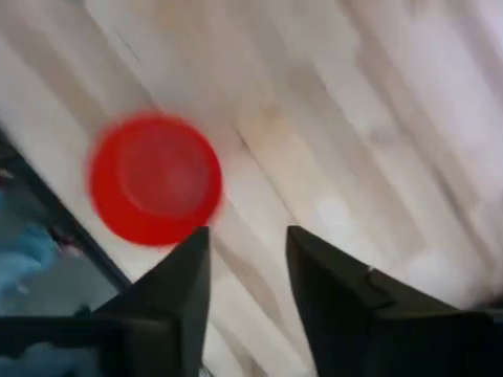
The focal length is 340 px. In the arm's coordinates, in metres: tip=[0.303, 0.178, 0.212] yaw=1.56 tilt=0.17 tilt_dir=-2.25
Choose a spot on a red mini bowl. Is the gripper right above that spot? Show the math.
Red mini bowl: at (154, 178)
Going straight down, the gripper lands at: (266, 148)
Offset right in the image ~ -0.107 m
Offset up in the image ~ -0.030 m
Image right, in the arm's axes = (cos(yaw), sin(yaw)) = (cos(1.56), sin(1.56)) = (0.011, 1.000)
Image up, in the arm's axes = (-sin(yaw), cos(yaw)) = (-1.000, 0.011)
Move = offset right * image right + offset up * image up = -0.107 * (0.011, 1.000) + (-0.030) * (-1.000, 0.011) = (0.029, -0.107) m
Goal = tip + move = (0.303, 0.178) + (0.029, -0.107) = (0.332, 0.071) m
Distance to move = sqrt(0.029**2 + (-0.107)**2) = 0.111 m
Lined up (within 0.02 m)? 0.111 >= 0.02, so no
